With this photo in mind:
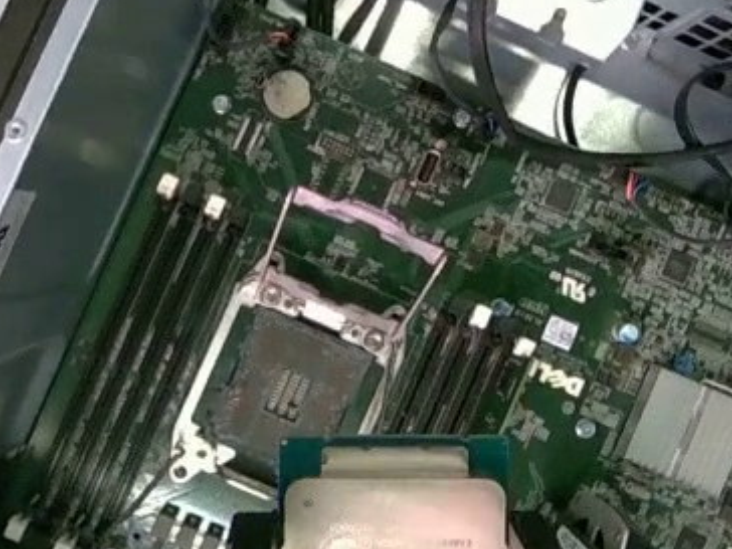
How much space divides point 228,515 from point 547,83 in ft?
0.753

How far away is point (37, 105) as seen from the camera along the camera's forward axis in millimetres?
179

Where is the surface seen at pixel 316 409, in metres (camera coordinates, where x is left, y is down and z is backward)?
(0.020, 0.055, -0.332)

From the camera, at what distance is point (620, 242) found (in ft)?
1.116

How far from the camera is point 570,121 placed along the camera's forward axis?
0.339 metres

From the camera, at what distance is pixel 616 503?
0.343 meters

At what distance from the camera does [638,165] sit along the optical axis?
1.078ft

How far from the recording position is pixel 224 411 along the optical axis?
0.330m

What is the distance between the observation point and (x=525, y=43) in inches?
13.73

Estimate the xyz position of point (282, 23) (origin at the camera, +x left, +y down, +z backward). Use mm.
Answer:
(35, -106, -329)

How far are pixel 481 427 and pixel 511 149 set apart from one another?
0.116 metres

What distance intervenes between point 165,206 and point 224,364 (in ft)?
0.227

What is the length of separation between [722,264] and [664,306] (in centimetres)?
3.1

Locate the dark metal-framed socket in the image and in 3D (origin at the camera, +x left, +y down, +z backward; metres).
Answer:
[302, 379], at (0.026, 0.043, -0.332)

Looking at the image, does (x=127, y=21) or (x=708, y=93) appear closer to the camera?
(x=127, y=21)

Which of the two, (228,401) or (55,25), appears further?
(228,401)

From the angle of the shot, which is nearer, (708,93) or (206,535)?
(206,535)

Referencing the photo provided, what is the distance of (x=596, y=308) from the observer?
0.341 meters
